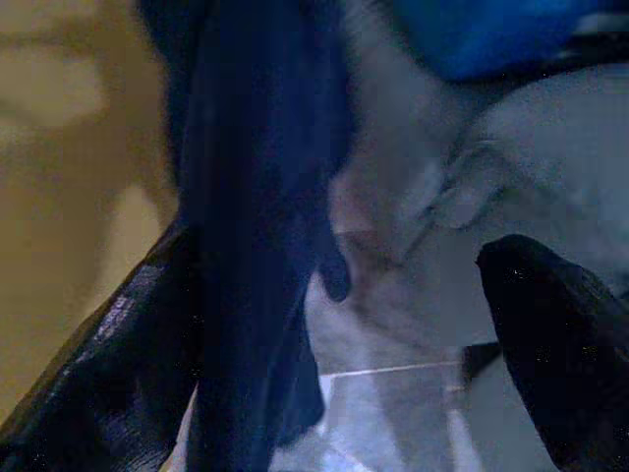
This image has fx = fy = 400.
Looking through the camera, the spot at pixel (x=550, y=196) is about 37.5 centimetres away.
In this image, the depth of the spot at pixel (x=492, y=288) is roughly 9.6 centimetres.
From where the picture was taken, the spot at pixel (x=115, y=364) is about 5.8 centimetres away.
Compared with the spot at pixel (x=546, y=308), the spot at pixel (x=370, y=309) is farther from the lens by 74.7 centimetres.
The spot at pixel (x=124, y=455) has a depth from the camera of 6.1 centimetres.
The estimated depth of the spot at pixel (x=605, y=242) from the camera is 33.2 centimetres.
